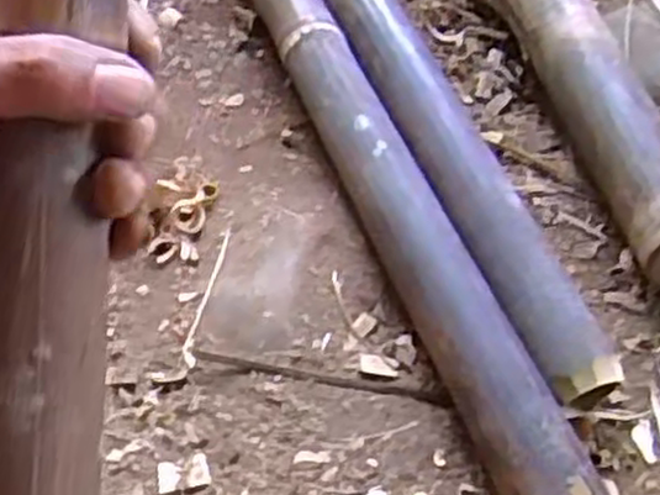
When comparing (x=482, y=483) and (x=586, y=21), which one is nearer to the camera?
(x=482, y=483)

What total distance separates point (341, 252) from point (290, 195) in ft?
0.200

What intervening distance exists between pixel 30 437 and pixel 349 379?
0.292 meters

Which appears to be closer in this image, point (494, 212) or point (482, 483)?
point (482, 483)

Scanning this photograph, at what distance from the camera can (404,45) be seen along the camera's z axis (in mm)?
678

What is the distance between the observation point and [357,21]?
0.699 meters

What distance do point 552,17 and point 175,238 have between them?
34.0cm

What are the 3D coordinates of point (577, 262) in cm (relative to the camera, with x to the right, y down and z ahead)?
(17.0, 1.0, 64.0)

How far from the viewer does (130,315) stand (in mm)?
580

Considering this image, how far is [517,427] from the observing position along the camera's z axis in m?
0.498

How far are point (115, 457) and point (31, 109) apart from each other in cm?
29.8

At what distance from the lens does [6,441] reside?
284mm

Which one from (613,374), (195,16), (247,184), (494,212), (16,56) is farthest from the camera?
(195,16)

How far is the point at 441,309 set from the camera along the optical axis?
554 mm

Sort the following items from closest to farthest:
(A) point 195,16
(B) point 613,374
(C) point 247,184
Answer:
1. (B) point 613,374
2. (C) point 247,184
3. (A) point 195,16

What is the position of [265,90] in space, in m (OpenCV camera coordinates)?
(-0.050, -0.122, 0.730)

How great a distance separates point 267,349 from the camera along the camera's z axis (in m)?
0.557

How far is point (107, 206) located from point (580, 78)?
467 millimetres

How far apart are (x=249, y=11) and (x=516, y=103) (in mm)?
228

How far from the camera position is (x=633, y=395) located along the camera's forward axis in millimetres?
581

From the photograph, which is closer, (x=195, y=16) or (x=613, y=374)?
(x=613, y=374)

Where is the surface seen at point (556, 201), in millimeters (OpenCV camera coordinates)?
(163, -33, 669)

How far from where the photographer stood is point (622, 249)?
0.645 m
